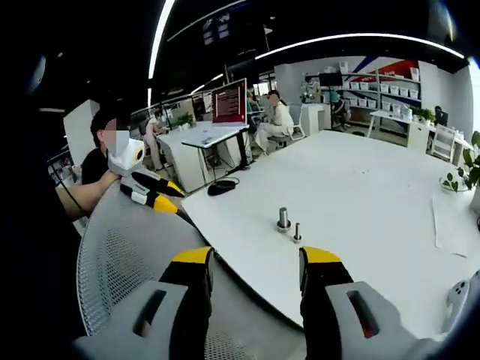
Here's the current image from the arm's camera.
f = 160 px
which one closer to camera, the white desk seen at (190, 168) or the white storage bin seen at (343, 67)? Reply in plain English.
Between the white desk seen at (190, 168) and the white storage bin seen at (343, 67), the lens is nearest to the white desk.
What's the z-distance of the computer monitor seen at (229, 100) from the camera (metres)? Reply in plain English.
The photo places the computer monitor seen at (229, 100) at a depth of 0.810 m.
